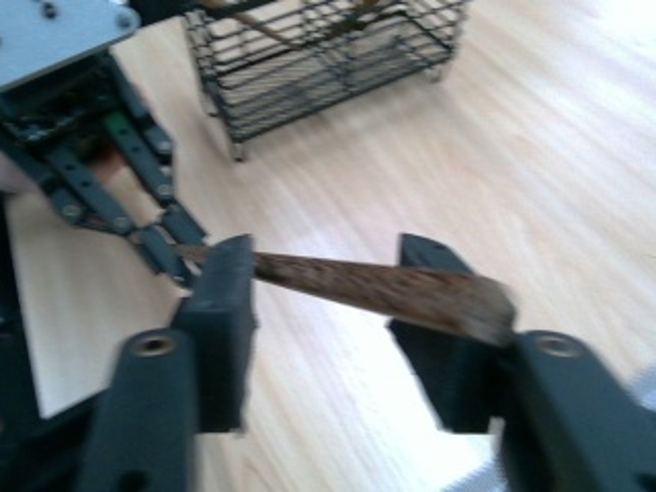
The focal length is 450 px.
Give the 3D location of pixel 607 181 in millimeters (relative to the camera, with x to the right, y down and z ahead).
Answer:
(202, -47, 342)

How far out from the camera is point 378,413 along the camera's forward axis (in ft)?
0.83

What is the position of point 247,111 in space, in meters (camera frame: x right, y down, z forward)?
(-0.071, -0.117, 0.383)

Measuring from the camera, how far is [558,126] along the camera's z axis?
373 millimetres

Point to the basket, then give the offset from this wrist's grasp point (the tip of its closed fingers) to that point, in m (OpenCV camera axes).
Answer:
(324,52), offset (-0.002, -0.189, 0.307)

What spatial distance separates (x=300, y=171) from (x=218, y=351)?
0.28 m

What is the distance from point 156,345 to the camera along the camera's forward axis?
2.79 inches

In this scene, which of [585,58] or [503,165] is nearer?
[503,165]

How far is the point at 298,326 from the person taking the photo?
28.0 cm

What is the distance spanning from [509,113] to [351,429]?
0.28m

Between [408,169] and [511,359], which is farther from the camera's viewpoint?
[408,169]

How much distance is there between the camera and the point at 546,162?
0.35 m

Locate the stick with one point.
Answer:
(363, 288)

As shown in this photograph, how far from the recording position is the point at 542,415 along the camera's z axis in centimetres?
6.5

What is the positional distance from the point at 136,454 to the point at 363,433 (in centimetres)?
21.4

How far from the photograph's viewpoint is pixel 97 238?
0.32 meters

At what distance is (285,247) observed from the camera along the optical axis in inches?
12.29

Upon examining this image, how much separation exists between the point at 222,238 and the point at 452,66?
266 millimetres

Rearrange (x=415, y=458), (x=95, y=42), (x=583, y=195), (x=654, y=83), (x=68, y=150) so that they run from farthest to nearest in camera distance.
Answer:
(x=654, y=83)
(x=583, y=195)
(x=415, y=458)
(x=68, y=150)
(x=95, y=42)
